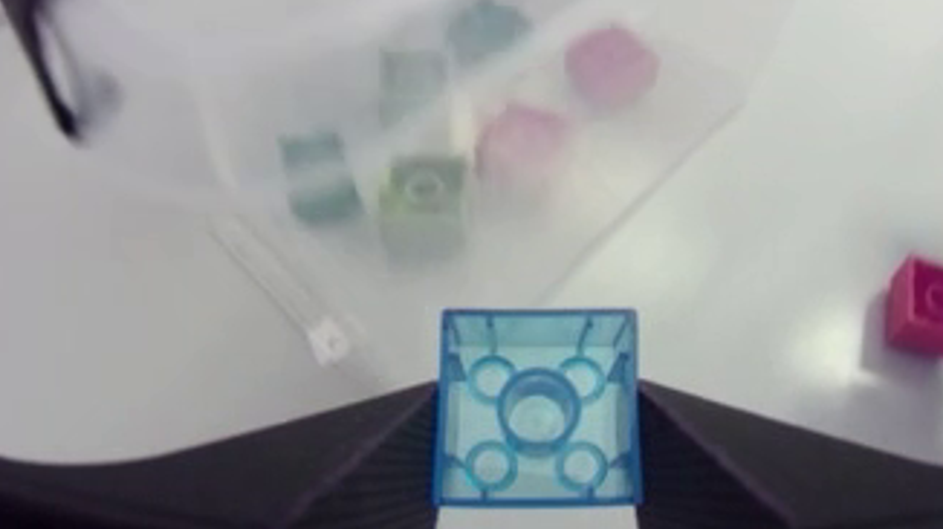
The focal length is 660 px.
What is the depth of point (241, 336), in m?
0.230
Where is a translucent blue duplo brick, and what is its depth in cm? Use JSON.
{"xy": [539, 409], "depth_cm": 10.1}
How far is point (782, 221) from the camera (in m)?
0.269
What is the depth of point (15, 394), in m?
0.206
